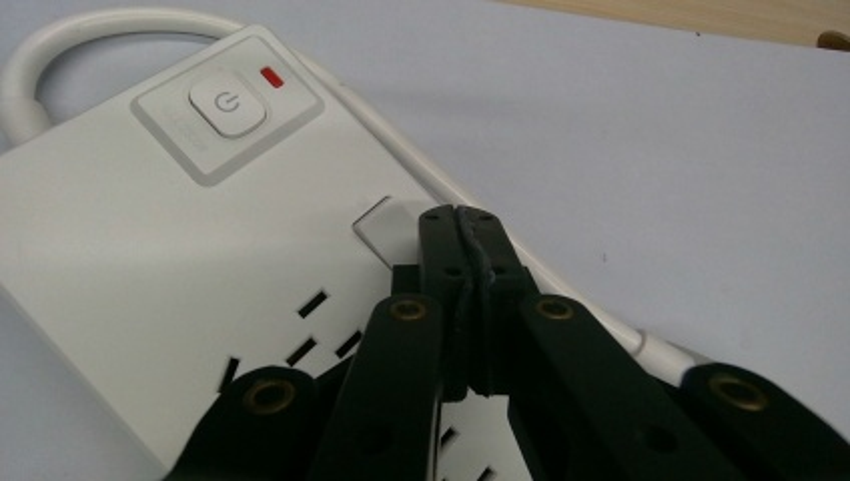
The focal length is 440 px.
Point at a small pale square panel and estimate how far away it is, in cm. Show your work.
Pixel: (387, 227)
Edge pixels: (380, 259), (396, 199)
Size in the image = √((396 - 380)² + (259 - 199)²) = 62 px
Real size ≈ 1.6 cm
Distance from the camera = focal length × real size / size in the image = 440 × 1.6 / 62 = 11.4 cm
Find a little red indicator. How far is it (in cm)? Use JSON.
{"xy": [271, 77], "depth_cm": 11.4}
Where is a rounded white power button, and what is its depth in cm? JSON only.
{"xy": [229, 103], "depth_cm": 10.8}
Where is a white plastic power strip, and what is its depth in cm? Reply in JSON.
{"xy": [151, 249], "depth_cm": 9.6}
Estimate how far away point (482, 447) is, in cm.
10.2
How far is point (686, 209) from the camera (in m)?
0.171
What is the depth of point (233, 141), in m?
0.106
